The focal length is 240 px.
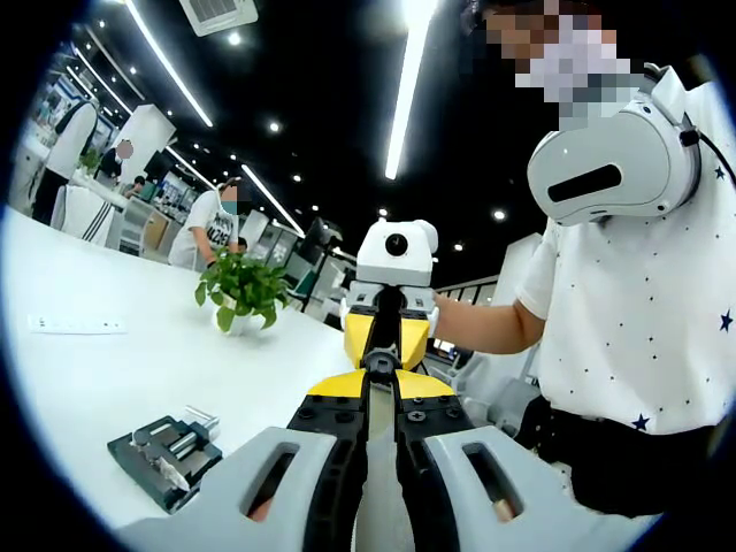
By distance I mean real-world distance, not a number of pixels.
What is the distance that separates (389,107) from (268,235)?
4066 millimetres

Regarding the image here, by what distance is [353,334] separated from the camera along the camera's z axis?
0.496 ft

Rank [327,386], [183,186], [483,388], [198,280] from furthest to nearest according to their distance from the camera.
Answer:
1. [183,186]
2. [483,388]
3. [198,280]
4. [327,386]

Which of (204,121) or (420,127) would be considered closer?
(420,127)

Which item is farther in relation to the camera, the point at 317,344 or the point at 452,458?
the point at 317,344

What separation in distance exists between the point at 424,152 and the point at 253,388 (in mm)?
2822

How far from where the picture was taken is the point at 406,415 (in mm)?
72

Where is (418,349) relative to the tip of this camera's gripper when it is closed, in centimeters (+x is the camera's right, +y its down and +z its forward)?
(2.2, -0.7, 3.3)

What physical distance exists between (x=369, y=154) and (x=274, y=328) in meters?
2.794

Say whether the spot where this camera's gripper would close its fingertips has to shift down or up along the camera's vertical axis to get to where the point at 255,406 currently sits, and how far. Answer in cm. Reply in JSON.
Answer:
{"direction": "down", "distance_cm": 23.4}

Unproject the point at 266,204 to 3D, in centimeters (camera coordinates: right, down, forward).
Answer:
(-257.0, -149.0, 507.4)

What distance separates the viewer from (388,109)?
7.372ft

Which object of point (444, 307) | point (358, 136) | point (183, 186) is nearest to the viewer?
point (444, 307)

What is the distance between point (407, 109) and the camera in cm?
172.3

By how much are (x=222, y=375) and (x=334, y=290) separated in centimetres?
480.8

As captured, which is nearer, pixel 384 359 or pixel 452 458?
pixel 452 458

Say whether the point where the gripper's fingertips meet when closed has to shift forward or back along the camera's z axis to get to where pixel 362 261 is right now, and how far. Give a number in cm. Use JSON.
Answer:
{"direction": "forward", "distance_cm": 13.1}

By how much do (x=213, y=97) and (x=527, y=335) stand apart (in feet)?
15.442

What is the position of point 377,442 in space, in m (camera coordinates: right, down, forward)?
(0.000, 0.362, 0.415)

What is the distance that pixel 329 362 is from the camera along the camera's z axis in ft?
3.072

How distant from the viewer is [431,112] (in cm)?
202.2

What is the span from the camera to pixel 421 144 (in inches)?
98.65

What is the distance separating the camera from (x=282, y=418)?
41.9 cm

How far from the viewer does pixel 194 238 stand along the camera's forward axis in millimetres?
1190

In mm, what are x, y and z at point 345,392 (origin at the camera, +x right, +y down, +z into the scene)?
(-13, 49, 86)

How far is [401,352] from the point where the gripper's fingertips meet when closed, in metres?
0.029

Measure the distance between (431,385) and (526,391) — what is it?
1.848m
